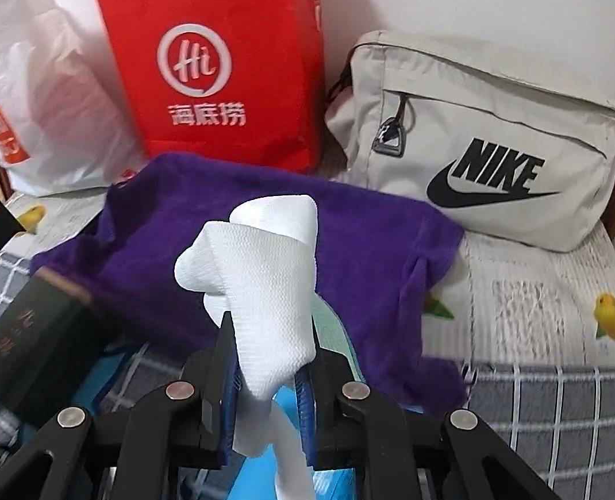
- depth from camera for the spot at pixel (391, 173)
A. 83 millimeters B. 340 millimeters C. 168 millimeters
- B
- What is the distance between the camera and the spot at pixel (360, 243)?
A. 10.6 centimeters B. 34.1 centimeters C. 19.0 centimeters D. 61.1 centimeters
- B
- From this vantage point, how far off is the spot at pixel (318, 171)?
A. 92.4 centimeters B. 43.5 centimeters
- B
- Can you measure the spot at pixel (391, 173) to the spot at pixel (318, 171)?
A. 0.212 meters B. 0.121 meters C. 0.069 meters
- B
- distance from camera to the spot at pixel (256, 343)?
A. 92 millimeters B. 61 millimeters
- A
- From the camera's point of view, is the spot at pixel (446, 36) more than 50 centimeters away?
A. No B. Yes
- A
